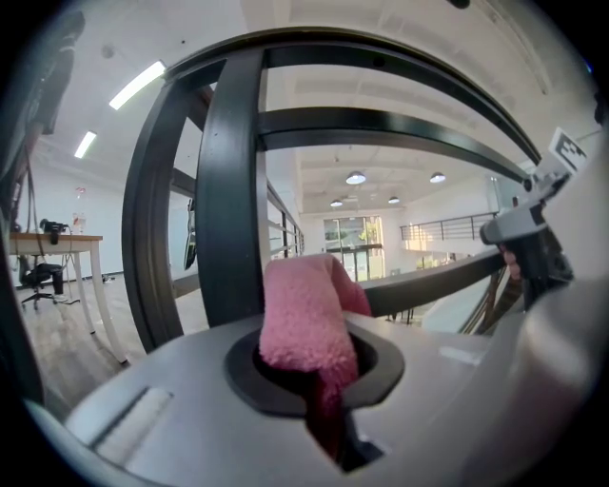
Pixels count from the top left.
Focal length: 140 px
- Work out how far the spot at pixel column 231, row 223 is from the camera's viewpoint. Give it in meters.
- about 0.11 meters
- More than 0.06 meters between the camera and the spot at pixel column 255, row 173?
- yes
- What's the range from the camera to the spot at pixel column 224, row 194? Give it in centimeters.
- about 11 centimeters
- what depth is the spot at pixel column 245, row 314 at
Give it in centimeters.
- about 11 centimeters
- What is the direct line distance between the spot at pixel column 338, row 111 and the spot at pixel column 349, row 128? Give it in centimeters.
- about 2 centimeters
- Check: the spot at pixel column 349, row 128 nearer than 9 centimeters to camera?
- no
